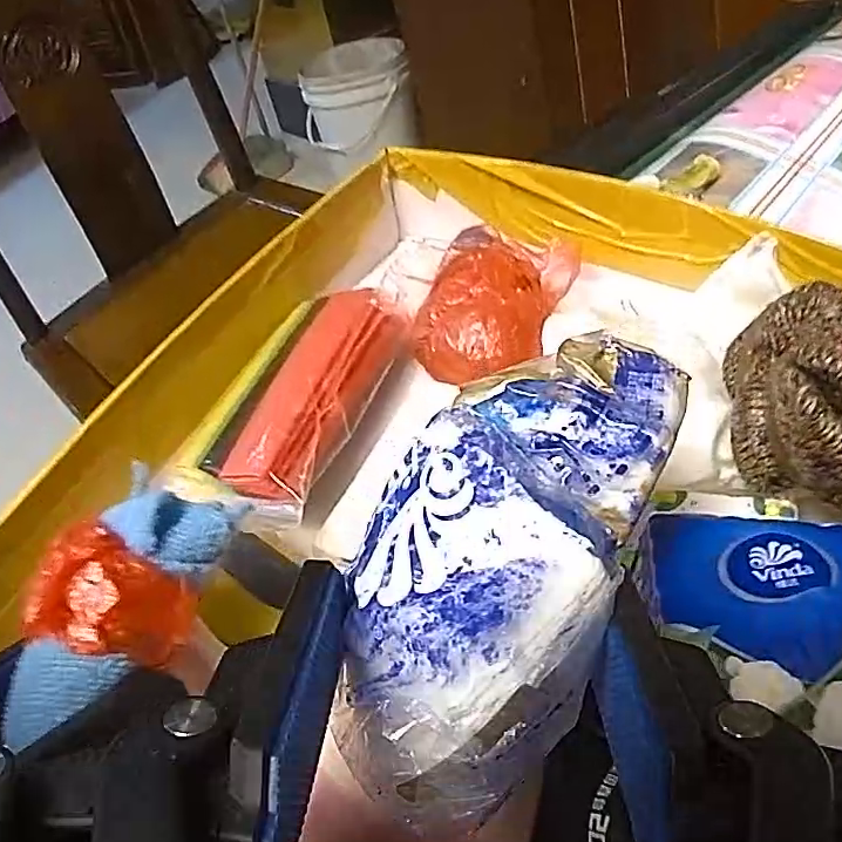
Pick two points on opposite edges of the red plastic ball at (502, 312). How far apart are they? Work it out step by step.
Real span ≈ 3.9 cm
Edges: (432, 281), (543, 330)
Span in pixels = √((543 − 432)² + (330 − 281)²) = 121 px
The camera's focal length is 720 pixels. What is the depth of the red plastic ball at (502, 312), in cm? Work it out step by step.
Depth = focal length × real span / span in pixels = 720 × 3.9 / 121 = 23.2 cm
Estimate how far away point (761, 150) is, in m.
0.315
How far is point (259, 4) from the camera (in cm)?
183.1
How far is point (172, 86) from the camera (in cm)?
306.2
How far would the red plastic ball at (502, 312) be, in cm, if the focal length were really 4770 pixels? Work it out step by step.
Depth = focal length × real span / span in pixels = 4770 × 3.9 / 121 = 153.7 cm
